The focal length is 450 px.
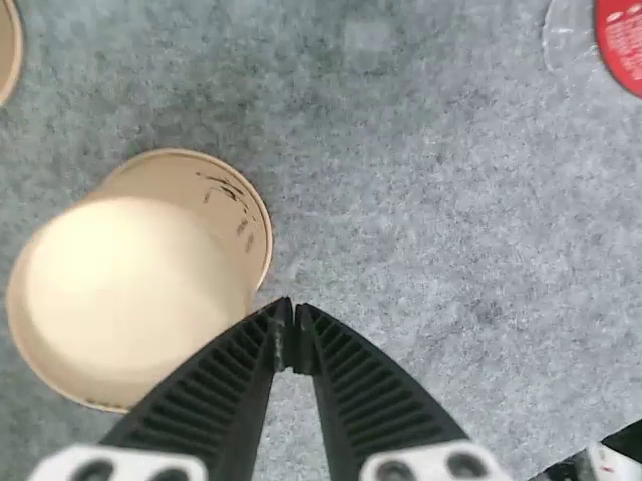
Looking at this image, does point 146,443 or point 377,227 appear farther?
point 377,227

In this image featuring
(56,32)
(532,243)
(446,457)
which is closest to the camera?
(446,457)

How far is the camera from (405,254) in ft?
0.68

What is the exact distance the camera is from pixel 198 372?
9.4cm

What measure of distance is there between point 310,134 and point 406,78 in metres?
0.05

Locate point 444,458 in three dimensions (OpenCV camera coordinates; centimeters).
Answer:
(2.1, 3.6, 7.5)

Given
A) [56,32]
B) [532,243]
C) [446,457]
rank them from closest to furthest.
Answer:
[446,457]
[56,32]
[532,243]

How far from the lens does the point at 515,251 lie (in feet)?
0.71

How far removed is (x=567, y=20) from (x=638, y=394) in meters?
0.20

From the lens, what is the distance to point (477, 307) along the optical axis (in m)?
0.22

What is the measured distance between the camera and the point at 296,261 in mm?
201

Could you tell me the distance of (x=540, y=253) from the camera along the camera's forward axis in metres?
0.22

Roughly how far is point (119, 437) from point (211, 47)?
0.482 feet

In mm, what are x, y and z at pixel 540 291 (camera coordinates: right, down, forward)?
(109, 27, 223)

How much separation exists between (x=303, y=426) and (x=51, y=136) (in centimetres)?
16.7

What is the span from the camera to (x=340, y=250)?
0.665 ft

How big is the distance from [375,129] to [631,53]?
4.75 inches

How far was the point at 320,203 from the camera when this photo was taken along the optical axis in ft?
0.65

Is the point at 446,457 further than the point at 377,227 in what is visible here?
No

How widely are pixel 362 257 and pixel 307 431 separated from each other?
0.09m

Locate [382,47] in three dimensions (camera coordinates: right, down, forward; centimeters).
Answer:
(2.7, -7.8, 18.9)

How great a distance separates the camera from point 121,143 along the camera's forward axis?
0.595 feet
